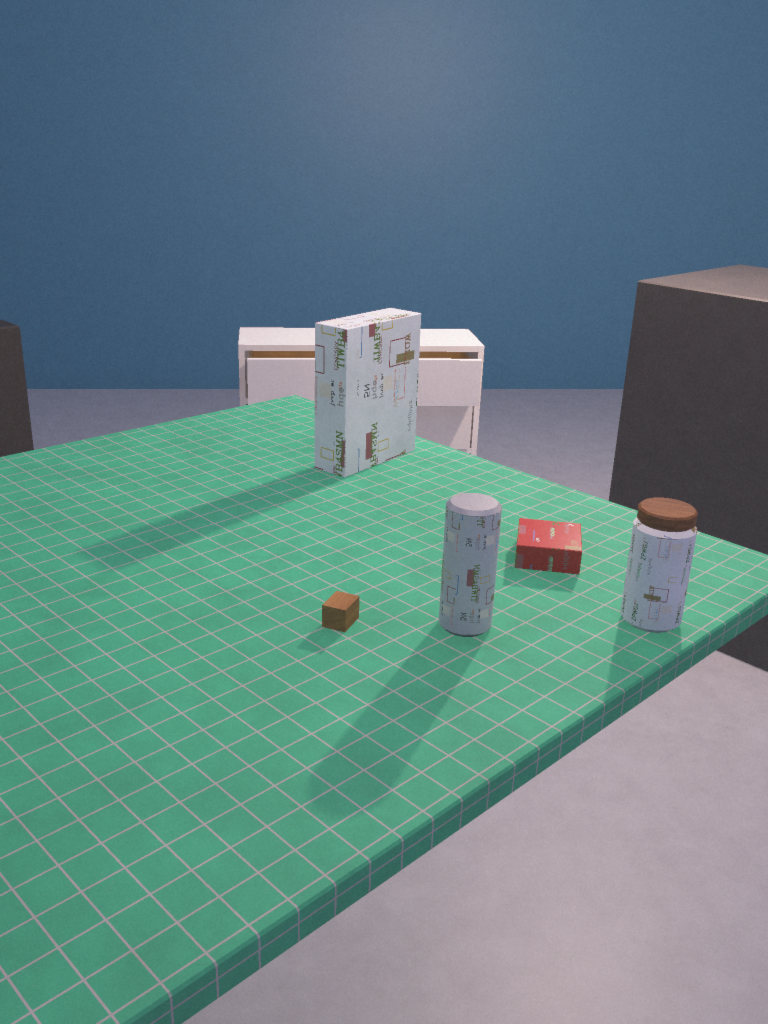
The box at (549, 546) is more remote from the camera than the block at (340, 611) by 14 centimetres.
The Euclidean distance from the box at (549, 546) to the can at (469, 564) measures 20 centimetres.
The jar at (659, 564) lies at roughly 91 centimetres from the camera.
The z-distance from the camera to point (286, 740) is 76 centimetres.
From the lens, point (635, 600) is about 94 centimetres away.
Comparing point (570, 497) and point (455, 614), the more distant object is point (570, 497).
